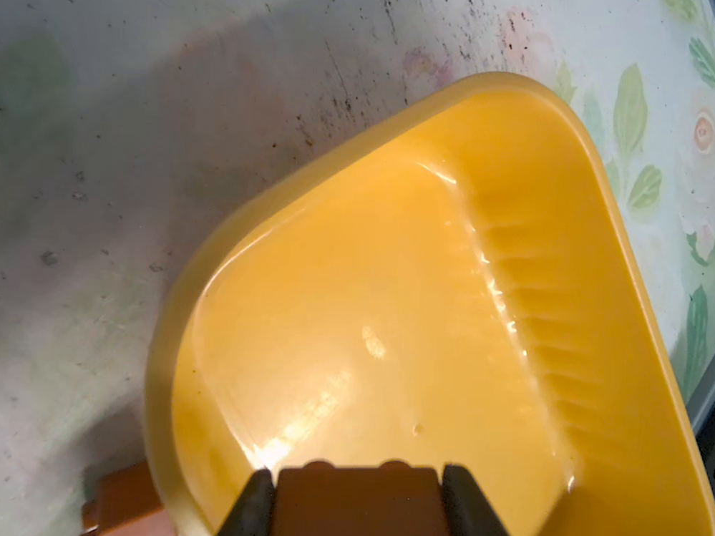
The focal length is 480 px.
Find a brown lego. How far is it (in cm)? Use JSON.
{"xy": [358, 524], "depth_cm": 7.6}
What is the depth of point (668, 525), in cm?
21.3
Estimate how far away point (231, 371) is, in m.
0.17
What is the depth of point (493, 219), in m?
0.21
